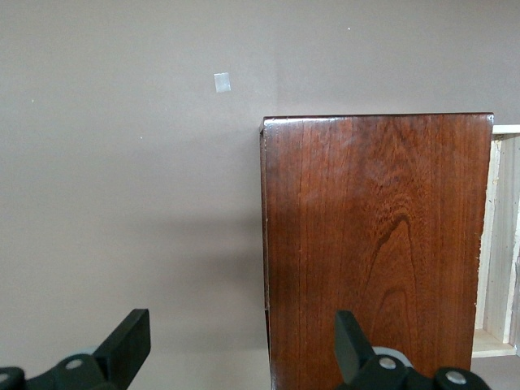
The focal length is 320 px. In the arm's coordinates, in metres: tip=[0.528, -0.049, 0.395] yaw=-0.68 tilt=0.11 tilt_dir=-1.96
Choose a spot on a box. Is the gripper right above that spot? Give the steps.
Box: at (374, 244)
Spot straight below the gripper: (249, 191)
Error right in the picture ≈ 0.145 m
Error up in the picture ≈ -0.032 m
Picture right, in the arm's axes = (cos(yaw), sin(yaw)) = (cos(-0.68), sin(-0.68)) = (0.778, -0.629)
Picture up, in the arm's axes = (-sin(yaw), cos(yaw)) = (0.629, 0.778)
Move = error right · picture right + error up · picture up = 0.145 · (0.778, -0.629) + (-0.032) · (0.629, 0.778) = (0.093, -0.116) m
Target = tip + move = (0.528, -0.049) + (0.093, -0.116) = (0.621, -0.165) m
Distance to move = √(0.093² + (-0.116)²) = 0.149 m
Lined up (within 0.02 m)? 0.149 ≥ 0.02, so no
